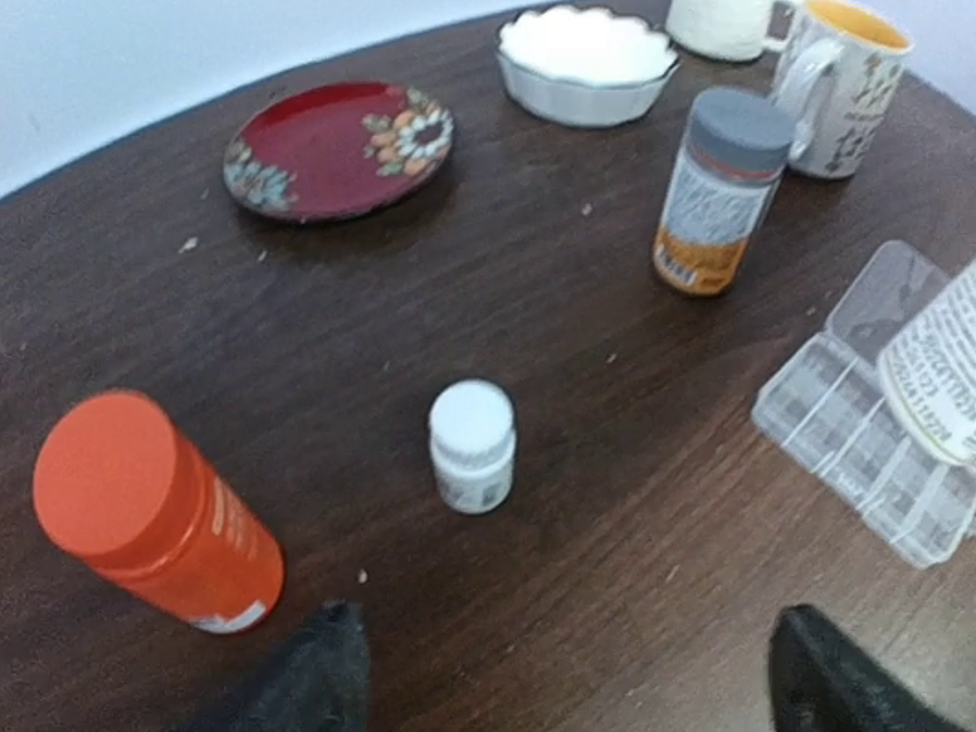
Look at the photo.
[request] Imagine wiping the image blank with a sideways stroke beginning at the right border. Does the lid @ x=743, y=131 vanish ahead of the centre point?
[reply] yes
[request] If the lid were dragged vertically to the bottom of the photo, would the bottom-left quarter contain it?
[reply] no
